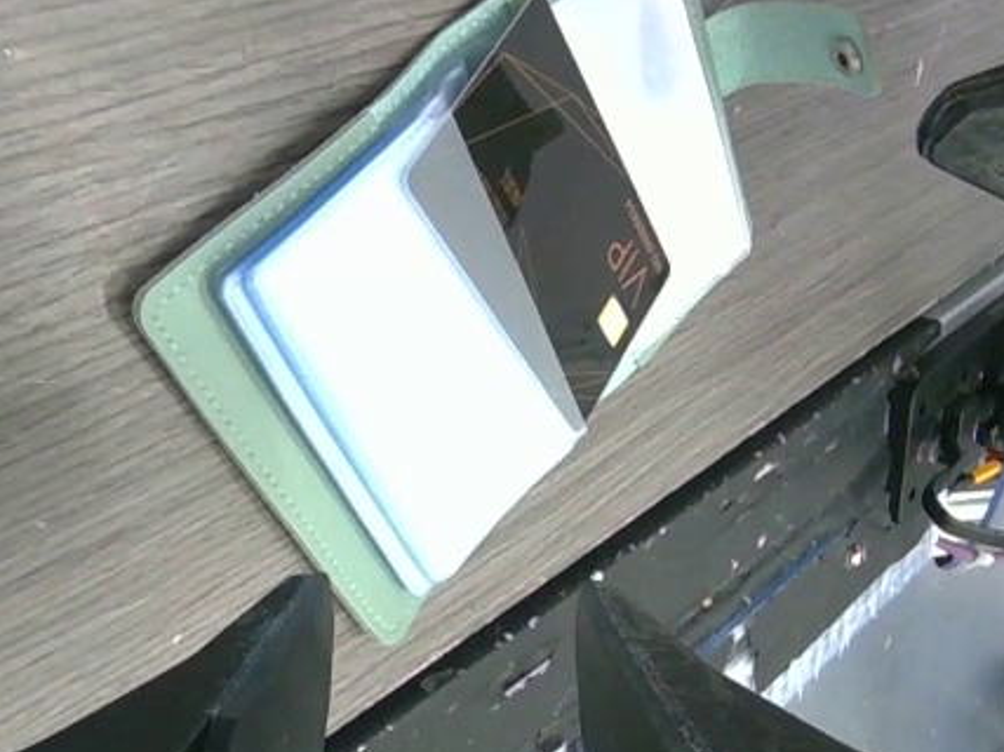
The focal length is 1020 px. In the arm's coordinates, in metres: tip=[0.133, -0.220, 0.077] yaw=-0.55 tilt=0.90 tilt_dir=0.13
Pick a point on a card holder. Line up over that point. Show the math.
Card holder: at (762, 43)
Spot straight below the gripper: (207, 478)
Offset right in the image ≈ 0.175 m
Offset up in the image ≈ 0.082 m
Image right, in the arm's axes = (cos(yaw), sin(yaw)) = (cos(-0.55), sin(-0.55)) = (0.853, -0.523)
Image up, in the arm's axes = (-sin(yaw), cos(yaw)) = (0.523, 0.853)
Move = offset right × image right + offset up × image up = 0.175 × (0.853, -0.523) + 0.082 × (0.523, 0.853) = (0.192, -0.022) m
New position = tip + move = (0.133, -0.220) + (0.192, -0.022) = (0.325, -0.242) m
Length of the move = √(0.192² + (-0.022)²) = 0.193 m
Already lined up (within 0.02 m)? 0.193 ≥ 0.02, so no
